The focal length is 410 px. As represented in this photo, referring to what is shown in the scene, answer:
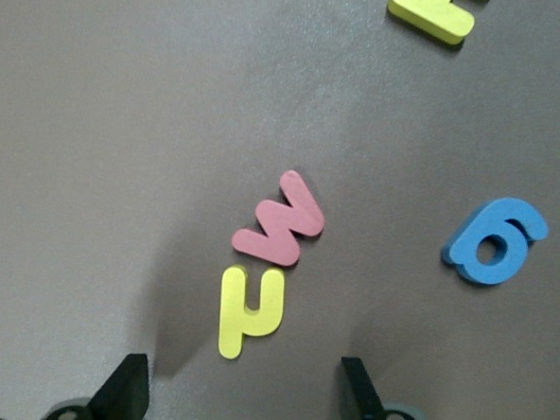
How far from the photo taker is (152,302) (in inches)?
6.28

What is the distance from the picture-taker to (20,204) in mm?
163

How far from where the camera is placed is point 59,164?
16.3 centimetres

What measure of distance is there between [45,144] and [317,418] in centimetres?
15.3

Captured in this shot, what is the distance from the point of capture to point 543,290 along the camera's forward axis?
0.15m

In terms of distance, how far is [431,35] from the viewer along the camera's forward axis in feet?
0.52

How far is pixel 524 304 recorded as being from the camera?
15.3 cm

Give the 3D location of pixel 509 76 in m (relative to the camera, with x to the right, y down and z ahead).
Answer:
(0.086, -0.050, 0.157)

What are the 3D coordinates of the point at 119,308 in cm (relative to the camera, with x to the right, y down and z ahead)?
(-6.4, 3.9, 16.0)

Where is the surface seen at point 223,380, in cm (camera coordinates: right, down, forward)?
(-2.2, 6.7, 15.7)

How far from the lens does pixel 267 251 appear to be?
5.95 inches

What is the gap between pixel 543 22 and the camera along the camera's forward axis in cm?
15.7

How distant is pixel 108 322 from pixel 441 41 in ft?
0.55

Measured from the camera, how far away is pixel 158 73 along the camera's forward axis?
0.16 m

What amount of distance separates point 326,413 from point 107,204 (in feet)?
0.39

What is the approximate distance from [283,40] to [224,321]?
110mm

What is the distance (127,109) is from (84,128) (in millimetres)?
19

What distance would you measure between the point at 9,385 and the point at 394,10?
21.1cm
